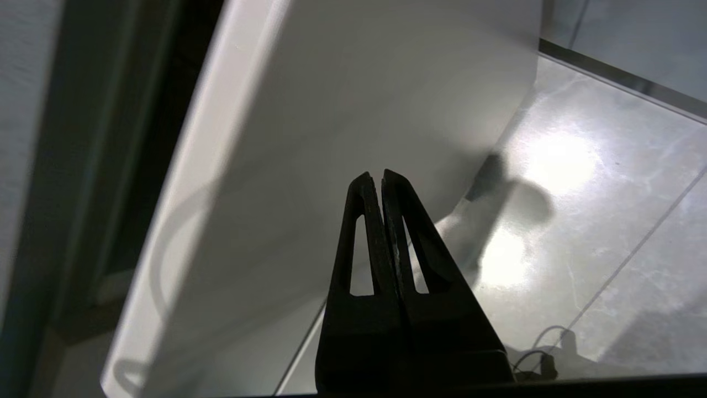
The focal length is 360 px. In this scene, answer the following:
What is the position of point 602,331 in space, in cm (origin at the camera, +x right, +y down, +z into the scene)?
(53.0, 26.4, 73.7)

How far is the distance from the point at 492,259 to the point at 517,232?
83mm

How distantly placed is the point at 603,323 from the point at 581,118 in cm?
42.4

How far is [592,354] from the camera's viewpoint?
750 millimetres

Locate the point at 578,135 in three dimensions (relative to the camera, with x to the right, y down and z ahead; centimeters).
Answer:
(46.5, -14.1, 71.6)

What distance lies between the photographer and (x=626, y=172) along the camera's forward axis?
688mm

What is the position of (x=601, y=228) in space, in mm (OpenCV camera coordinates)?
(513, 47, 717)

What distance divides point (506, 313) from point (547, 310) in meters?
0.086

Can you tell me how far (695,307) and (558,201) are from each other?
0.302 meters

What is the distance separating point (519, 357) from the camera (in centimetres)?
82.2

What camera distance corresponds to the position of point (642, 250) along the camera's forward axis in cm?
69.0

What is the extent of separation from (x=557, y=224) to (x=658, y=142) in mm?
229

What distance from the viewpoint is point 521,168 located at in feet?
2.526

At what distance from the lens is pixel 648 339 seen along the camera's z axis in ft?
2.303

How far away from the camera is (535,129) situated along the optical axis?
2.458 feet

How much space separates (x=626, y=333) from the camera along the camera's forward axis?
71.8 centimetres

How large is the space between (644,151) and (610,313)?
33.0 cm

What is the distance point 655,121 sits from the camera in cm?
65.9
